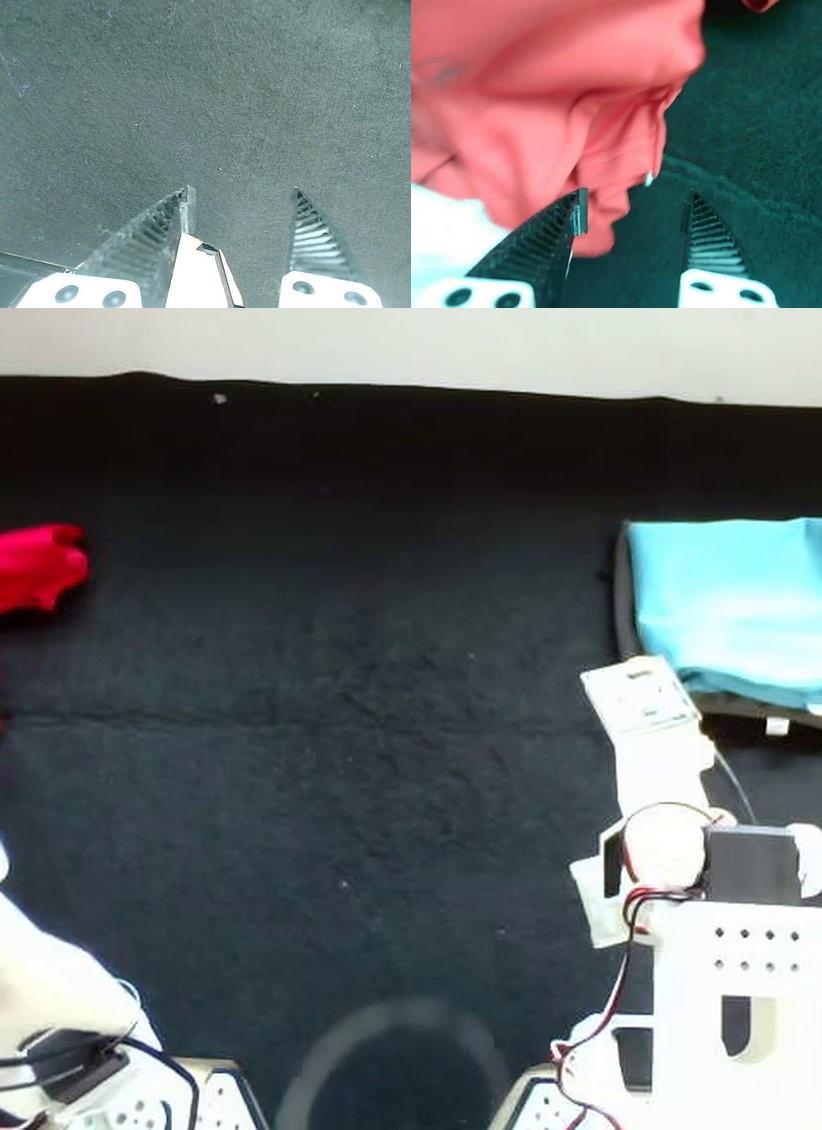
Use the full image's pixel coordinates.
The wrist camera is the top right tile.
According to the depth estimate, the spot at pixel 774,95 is 13.8 cm from the camera.
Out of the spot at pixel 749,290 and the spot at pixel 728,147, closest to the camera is the spot at pixel 749,290.
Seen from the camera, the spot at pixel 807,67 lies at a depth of 13.6 cm.
